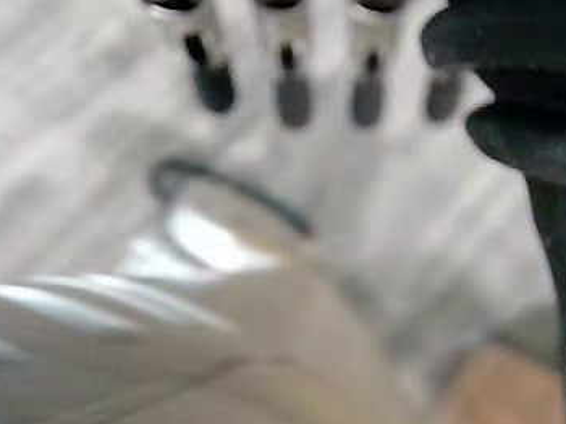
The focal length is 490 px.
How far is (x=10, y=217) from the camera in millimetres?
479

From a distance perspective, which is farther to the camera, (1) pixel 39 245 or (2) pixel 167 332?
(1) pixel 39 245

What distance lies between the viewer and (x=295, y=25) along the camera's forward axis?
137 mm

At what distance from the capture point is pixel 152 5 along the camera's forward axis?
0.431ft

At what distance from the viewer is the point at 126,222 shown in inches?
19.63

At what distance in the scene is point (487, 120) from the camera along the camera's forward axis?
0.07 m

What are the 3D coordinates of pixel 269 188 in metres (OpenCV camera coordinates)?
(-0.013, -0.025, 0.524)

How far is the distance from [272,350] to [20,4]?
0.46 m

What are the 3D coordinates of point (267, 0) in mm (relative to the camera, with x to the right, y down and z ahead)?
(-3, -52, 122)

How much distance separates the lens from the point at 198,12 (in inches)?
5.27

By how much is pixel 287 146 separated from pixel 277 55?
37.4cm

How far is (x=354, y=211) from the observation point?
1.783ft

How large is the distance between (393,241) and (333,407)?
16.99 inches

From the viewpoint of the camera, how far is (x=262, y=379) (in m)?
0.14

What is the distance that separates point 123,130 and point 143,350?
388mm

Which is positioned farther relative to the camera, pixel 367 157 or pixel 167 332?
pixel 367 157

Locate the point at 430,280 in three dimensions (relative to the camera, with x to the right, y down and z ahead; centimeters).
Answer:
(17.6, 8.2, 56.6)

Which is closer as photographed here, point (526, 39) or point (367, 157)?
point (526, 39)

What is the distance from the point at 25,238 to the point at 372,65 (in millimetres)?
437

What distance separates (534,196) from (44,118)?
493 mm

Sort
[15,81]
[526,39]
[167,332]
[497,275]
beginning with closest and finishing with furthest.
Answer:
[526,39] < [167,332] < [15,81] < [497,275]

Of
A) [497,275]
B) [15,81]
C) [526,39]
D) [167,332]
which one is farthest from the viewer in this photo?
[497,275]

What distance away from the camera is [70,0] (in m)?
0.48
